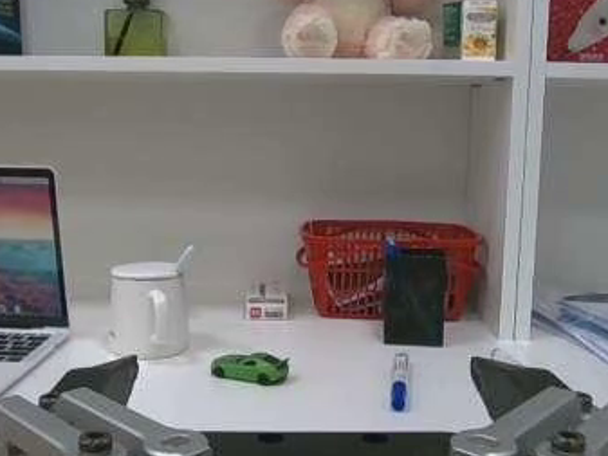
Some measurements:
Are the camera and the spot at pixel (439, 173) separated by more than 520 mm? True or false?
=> true
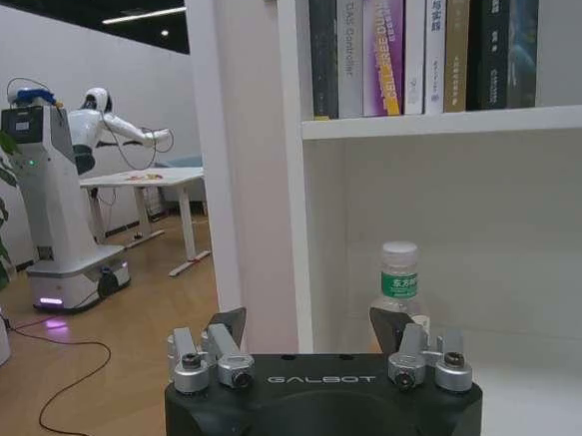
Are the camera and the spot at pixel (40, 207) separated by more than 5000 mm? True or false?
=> false
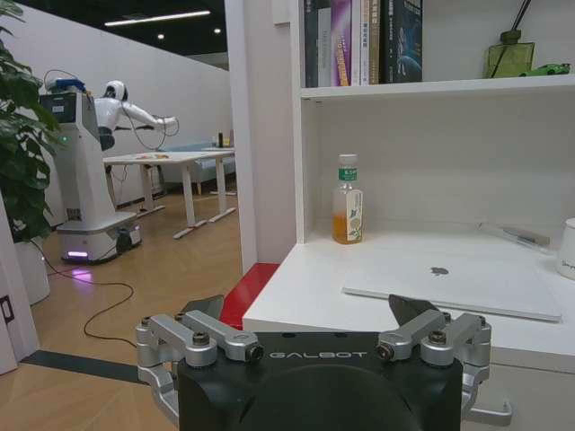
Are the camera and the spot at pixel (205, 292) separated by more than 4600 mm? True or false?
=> false
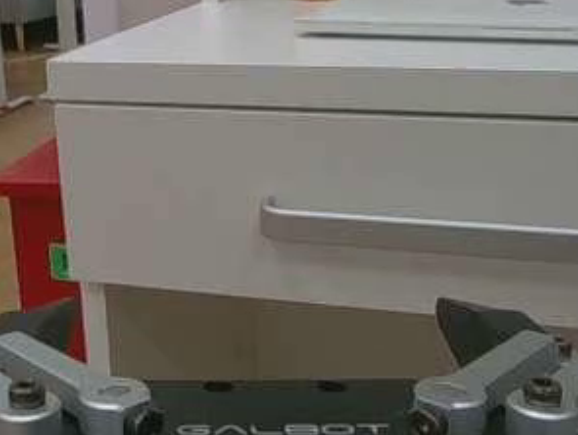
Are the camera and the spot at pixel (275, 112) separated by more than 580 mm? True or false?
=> false
